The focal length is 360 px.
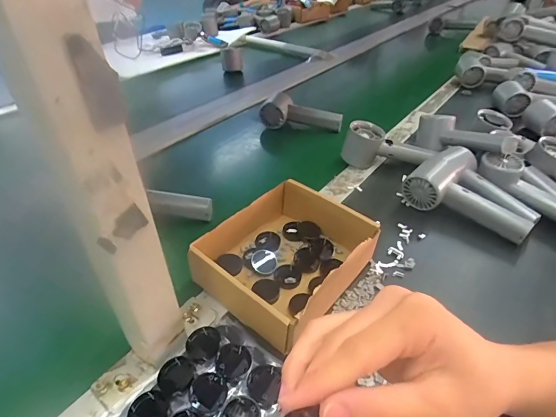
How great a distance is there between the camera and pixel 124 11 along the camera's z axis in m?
1.082

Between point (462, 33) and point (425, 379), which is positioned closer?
point (425, 379)

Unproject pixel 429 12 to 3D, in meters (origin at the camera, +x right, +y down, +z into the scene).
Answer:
(0.675, -0.871, 1.618)

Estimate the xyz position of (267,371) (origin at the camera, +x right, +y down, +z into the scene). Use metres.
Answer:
(-0.009, 0.135, 0.301)

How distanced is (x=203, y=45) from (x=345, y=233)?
3.070 ft

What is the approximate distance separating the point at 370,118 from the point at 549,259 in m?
0.586

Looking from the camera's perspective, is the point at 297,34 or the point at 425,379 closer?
the point at 425,379

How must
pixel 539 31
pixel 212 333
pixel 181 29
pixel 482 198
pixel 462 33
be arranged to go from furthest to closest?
pixel 462 33 > pixel 181 29 > pixel 539 31 > pixel 482 198 > pixel 212 333

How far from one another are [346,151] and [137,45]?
870 millimetres

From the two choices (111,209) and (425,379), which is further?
(111,209)

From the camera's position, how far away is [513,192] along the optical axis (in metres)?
0.498

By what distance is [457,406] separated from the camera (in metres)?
0.187

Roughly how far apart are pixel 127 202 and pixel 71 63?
8.6 centimetres

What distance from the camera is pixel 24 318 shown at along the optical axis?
57.6cm

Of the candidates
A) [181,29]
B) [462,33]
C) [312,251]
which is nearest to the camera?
[312,251]

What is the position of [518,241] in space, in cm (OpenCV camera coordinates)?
(29.8, 4.0, 45.1)

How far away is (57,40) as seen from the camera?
16.7 cm

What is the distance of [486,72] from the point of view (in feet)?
2.852

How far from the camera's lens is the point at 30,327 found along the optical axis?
1.875 feet

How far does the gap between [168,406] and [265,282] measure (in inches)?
6.06

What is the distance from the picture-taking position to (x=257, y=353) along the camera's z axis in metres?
0.319

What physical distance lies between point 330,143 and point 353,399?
1.775ft

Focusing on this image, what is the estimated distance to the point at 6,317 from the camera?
0.560m
